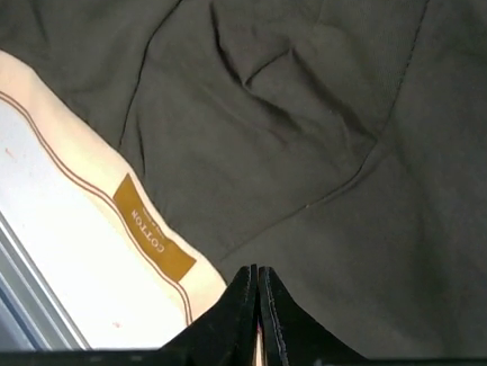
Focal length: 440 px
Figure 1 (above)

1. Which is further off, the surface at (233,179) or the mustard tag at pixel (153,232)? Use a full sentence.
Of the surface at (233,179) and the mustard tag at pixel (153,232), the more distant from the viewpoint is the mustard tag at pixel (153,232).
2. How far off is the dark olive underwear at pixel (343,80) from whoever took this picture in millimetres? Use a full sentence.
The z-distance from the camera to the dark olive underwear at pixel (343,80) is 148 mm.
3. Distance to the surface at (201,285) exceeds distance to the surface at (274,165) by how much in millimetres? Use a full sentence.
From the viewpoint, the surface at (201,285) is farther than the surface at (274,165) by approximately 51 mm.
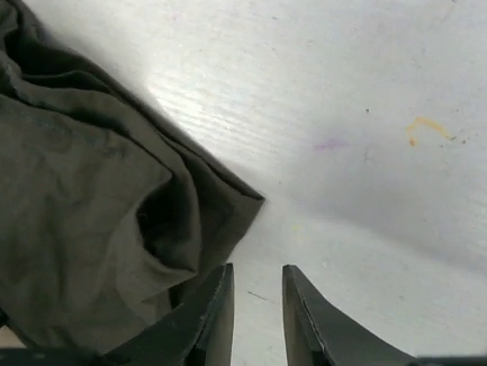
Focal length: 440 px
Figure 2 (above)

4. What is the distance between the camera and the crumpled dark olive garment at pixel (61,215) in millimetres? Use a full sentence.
The camera is separated from the crumpled dark olive garment at pixel (61,215) by 232 mm.
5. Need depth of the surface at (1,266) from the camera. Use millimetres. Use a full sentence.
The estimated depth of the surface at (1,266) from the camera is 257 mm.
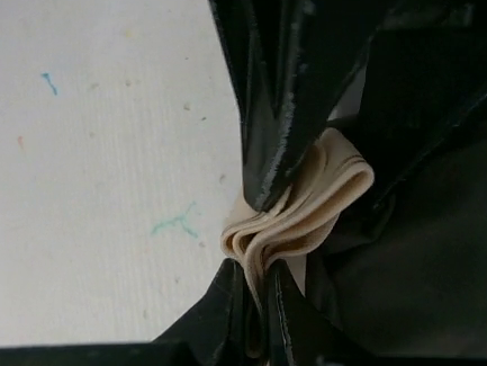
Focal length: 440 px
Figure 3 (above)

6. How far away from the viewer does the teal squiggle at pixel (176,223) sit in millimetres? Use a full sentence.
Seen from the camera, the teal squiggle at pixel (176,223) lies at a depth of 197 mm.
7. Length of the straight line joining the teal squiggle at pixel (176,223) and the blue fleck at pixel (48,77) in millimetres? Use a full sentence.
As the crow flies, the teal squiggle at pixel (176,223) to the blue fleck at pixel (48,77) is 113 mm.
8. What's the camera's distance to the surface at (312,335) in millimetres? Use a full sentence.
The surface at (312,335) lies at roughly 87 mm from the camera.
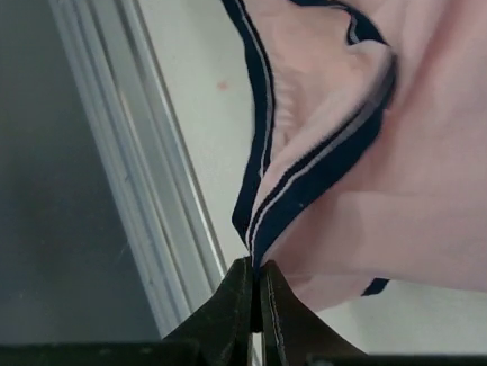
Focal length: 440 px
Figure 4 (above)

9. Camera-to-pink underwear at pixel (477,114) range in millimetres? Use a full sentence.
Looking through the camera, the pink underwear at pixel (477,114) is about 176 mm away.
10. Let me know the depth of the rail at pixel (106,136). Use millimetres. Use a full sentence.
The distance from the camera to the rail at pixel (106,136) is 358 mm.
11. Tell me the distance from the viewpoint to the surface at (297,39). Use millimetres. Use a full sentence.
The distance between the camera and the surface at (297,39) comes out to 217 mm.
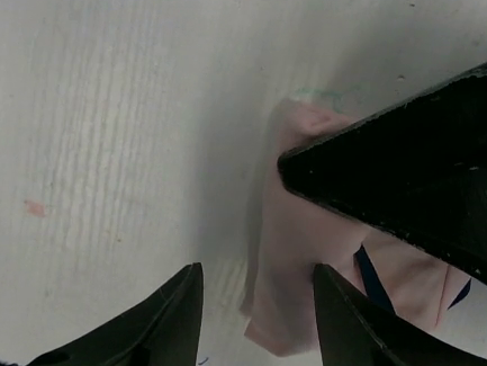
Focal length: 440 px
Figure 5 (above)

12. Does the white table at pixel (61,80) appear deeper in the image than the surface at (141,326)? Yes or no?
yes
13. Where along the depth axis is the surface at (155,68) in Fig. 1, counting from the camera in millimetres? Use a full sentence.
In camera coordinates, the surface at (155,68) in Fig. 1 has a depth of 196 mm.
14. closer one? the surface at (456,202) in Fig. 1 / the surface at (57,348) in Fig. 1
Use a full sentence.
Of the surface at (456,202) in Fig. 1 and the surface at (57,348) in Fig. 1, the lower depth value goes to the surface at (456,202) in Fig. 1.
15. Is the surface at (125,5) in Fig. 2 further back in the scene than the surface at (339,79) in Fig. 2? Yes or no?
yes
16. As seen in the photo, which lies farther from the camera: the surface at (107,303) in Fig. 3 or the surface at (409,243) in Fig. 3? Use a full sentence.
Between the surface at (107,303) in Fig. 3 and the surface at (409,243) in Fig. 3, the greater distance from the camera belongs to the surface at (107,303) in Fig. 3.
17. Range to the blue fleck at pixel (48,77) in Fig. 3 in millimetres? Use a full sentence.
The blue fleck at pixel (48,77) in Fig. 3 is at a depth of 239 mm.
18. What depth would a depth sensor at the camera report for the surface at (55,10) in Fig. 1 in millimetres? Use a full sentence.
In camera coordinates, the surface at (55,10) in Fig. 1 has a depth of 220 mm.
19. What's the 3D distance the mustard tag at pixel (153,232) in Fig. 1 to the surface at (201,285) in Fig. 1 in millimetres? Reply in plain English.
Straight-line distance, the mustard tag at pixel (153,232) in Fig. 1 to the surface at (201,285) in Fig. 1: 36 mm.
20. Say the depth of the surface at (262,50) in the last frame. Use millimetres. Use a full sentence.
The surface at (262,50) in the last frame sits 167 mm from the camera.
